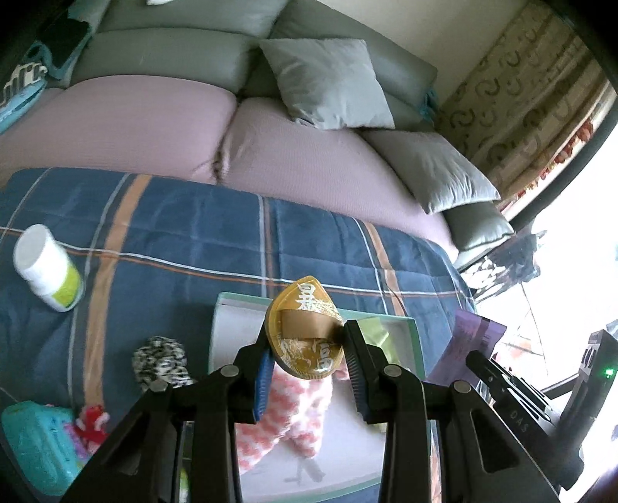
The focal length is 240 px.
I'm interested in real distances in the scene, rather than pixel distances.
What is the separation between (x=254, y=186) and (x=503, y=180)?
104.6 centimetres

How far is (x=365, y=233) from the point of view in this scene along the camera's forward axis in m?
0.455

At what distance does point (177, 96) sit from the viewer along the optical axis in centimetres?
45.2

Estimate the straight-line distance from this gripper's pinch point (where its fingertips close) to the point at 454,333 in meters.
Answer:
0.179

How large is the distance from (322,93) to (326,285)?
1.870ft

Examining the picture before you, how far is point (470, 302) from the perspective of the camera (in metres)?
0.484

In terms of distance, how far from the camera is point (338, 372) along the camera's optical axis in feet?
0.809

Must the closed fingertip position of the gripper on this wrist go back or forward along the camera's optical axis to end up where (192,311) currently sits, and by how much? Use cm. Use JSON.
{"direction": "forward", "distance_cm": 10.6}

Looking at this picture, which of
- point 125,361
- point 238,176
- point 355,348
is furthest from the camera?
point 238,176

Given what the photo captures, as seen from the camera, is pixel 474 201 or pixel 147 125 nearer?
pixel 147 125

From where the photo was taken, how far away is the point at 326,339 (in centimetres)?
10.7

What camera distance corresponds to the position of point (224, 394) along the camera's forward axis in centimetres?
6.3

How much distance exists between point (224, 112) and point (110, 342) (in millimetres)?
644

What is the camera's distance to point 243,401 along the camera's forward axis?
6.6cm

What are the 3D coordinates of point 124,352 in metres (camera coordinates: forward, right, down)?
(0.177, -0.187, 0.088)

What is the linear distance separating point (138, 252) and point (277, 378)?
215mm

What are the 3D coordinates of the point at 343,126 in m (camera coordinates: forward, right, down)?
(0.658, 0.113, -0.444)

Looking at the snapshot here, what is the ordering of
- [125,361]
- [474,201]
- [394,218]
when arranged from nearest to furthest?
[125,361], [394,218], [474,201]

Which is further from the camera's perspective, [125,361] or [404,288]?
[404,288]

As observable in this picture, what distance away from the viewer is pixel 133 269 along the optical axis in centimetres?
22.1

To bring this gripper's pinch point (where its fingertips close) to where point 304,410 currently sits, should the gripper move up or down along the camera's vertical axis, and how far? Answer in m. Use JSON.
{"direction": "down", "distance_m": 0.107}

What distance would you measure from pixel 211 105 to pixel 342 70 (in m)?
0.411

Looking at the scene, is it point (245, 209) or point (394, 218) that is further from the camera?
point (394, 218)

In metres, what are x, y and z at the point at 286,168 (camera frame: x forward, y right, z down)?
(0.458, -0.043, -0.200)

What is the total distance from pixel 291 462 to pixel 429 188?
0.690m

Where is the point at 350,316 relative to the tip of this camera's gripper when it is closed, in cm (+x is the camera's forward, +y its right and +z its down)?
(17.5, 5.7, 3.2)

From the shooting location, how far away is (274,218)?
362 mm
